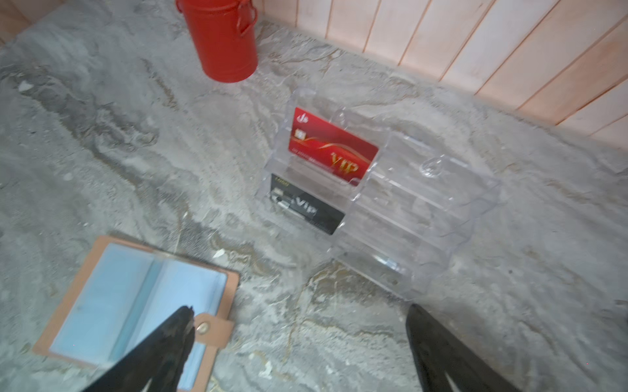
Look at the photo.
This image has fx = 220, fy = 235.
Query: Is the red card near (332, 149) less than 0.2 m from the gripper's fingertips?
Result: yes
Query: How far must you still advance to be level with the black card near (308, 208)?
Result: 15.1 cm
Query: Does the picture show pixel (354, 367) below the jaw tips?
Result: yes
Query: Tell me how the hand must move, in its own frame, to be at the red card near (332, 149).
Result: right 3.0 cm, up 2.5 cm, forward 15.9 cm
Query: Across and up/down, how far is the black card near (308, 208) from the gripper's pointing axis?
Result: right 0.6 cm, down 3.6 cm
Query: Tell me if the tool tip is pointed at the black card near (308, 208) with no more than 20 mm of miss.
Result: no
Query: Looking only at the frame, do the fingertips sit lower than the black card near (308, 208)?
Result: yes
